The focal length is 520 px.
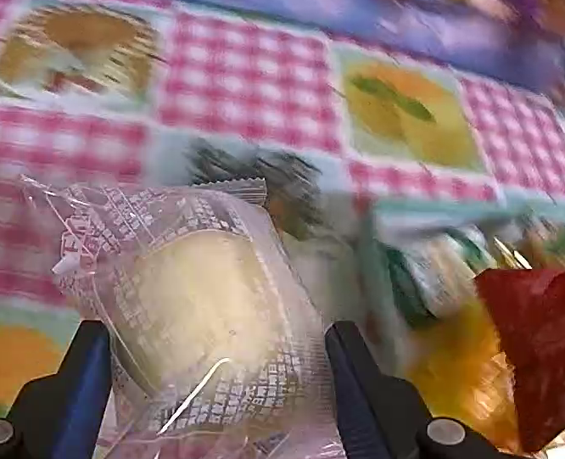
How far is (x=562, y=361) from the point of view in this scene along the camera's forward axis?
0.147 metres

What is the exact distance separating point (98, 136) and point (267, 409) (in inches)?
8.88

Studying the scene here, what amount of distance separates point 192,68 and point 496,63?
279mm

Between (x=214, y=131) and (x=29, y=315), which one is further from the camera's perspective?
(x=214, y=131)

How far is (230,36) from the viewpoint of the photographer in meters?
0.366

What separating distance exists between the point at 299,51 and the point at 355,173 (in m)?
0.116

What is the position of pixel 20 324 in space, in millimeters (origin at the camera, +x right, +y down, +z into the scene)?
(-120, 46, 218)

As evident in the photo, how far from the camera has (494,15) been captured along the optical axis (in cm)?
40.1

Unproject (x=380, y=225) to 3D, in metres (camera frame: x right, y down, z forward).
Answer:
(0.056, -0.002, 0.292)

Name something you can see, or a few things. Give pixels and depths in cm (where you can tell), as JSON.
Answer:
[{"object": "checked tablecloth", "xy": [233, 92], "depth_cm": 33.6}, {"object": "clear-wrapped bun", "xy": [206, 326]}]

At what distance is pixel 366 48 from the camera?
40.7cm

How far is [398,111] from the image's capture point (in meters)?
0.374

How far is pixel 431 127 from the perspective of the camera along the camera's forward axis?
1.236 ft

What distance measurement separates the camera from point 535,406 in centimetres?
15.4

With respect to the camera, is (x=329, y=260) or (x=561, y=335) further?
(x=329, y=260)

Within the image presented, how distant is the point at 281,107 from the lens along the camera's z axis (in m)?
0.340

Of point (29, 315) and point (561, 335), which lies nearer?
point (561, 335)

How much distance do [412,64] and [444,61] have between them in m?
0.038
